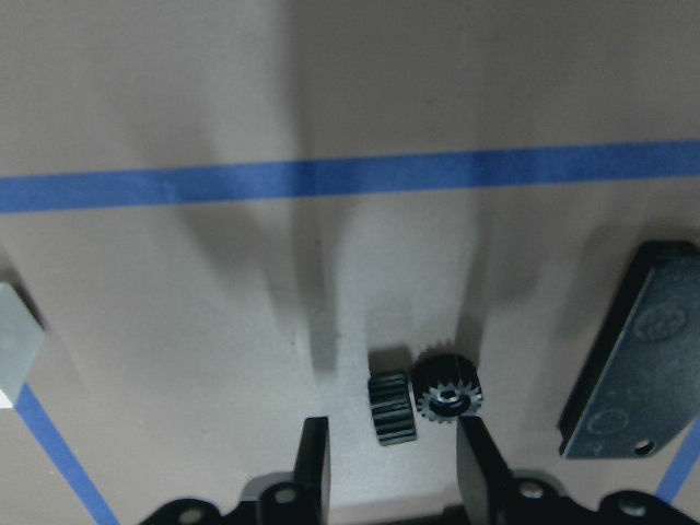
[INFO] range to the bearing gear at <429, 397>: 158 mm
[INFO] the point at <462, 130> camera range: 119 mm
[INFO] the point at <520, 85> camera distance: 113 mm
[INFO] 3D dist the bearing gear at <429, 397> to the point at <462, 130>: 83 mm
